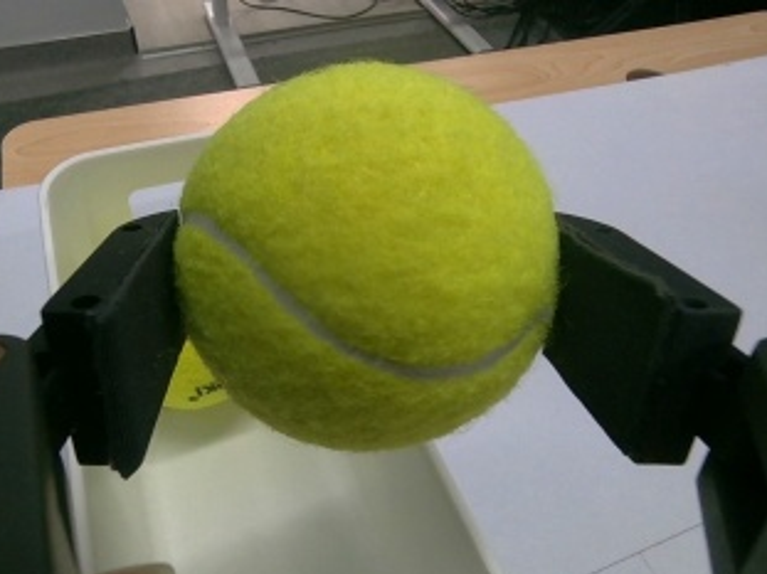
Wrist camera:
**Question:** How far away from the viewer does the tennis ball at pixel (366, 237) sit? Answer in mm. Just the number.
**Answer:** 79

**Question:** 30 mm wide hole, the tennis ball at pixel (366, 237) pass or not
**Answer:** no

